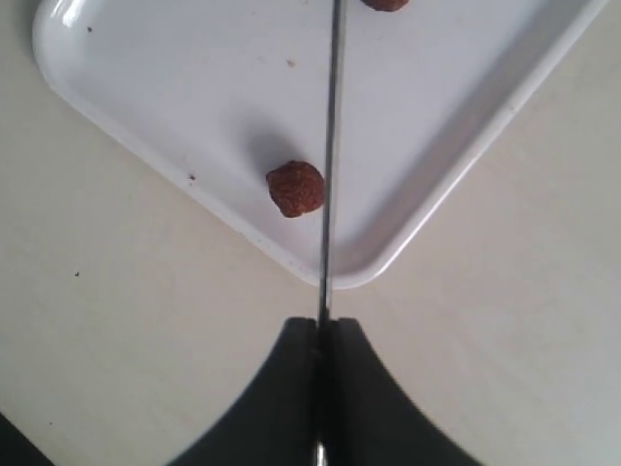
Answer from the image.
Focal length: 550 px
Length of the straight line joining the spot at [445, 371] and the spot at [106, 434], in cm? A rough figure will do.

17

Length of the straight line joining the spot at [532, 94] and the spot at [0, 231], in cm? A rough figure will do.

26

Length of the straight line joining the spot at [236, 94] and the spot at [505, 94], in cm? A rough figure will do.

12

